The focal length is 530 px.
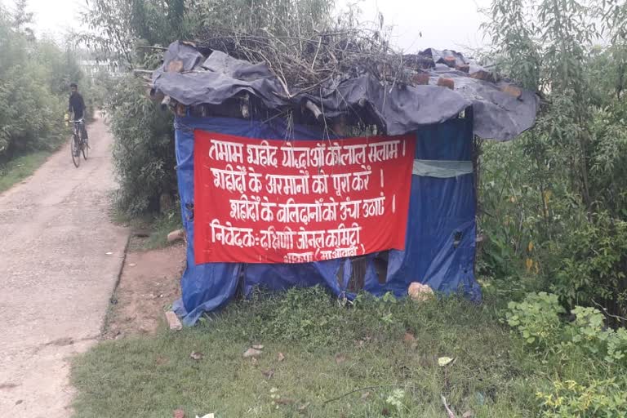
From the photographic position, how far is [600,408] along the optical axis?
3.37 m

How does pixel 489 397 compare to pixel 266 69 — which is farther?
pixel 266 69

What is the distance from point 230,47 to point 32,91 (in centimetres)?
1150

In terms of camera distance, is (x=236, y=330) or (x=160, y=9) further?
(x=160, y=9)

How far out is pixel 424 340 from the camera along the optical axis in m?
4.50

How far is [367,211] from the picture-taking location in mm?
5059

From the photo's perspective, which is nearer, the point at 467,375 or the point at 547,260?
the point at 467,375

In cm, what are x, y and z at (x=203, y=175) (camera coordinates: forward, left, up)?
(473, 99, 30)

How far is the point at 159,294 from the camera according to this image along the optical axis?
5773mm

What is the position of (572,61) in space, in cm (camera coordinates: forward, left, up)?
(426, -210, 119)

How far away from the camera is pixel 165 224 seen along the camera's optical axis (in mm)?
7879

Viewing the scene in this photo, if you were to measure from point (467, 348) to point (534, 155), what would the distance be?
5.98 feet

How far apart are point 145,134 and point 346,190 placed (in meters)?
3.71

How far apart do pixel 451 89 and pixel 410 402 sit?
8.94 feet

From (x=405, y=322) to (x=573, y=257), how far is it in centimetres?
153

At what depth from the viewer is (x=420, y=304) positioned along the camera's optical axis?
4965mm

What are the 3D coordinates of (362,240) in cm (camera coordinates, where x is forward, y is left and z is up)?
(508, -48, -30)

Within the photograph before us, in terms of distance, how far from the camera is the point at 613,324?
4566 millimetres

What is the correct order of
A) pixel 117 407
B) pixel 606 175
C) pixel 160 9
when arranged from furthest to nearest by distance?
1. pixel 160 9
2. pixel 606 175
3. pixel 117 407

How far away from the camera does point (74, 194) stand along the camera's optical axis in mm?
10297

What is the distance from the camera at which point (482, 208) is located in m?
6.18

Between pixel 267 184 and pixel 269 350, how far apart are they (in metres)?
1.47

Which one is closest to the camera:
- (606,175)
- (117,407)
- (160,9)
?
(117,407)
